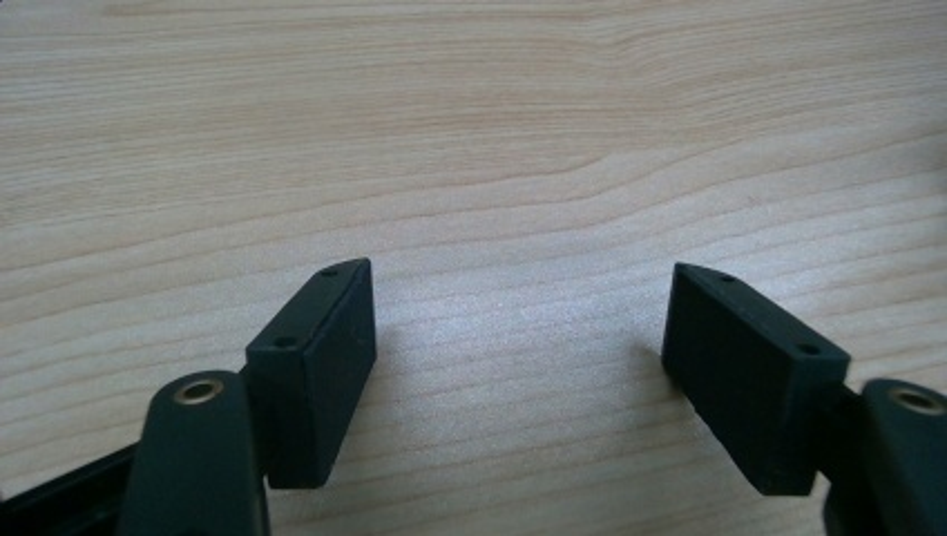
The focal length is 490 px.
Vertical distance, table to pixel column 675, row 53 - 0.0 centimeters
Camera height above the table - 10.7 centimeters
